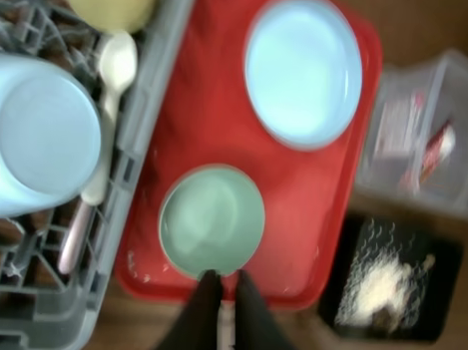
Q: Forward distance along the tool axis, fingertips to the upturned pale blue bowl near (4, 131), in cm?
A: Estimated 10.9 cm.
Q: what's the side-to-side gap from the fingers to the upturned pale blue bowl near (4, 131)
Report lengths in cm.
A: Estimate: 13.2 cm left.
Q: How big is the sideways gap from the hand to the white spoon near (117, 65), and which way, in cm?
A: I'd say 10.3 cm left.
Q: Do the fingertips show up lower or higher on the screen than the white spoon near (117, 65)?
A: The fingertips are lower in the picture.
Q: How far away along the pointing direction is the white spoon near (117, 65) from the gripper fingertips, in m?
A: 0.236 m or so.
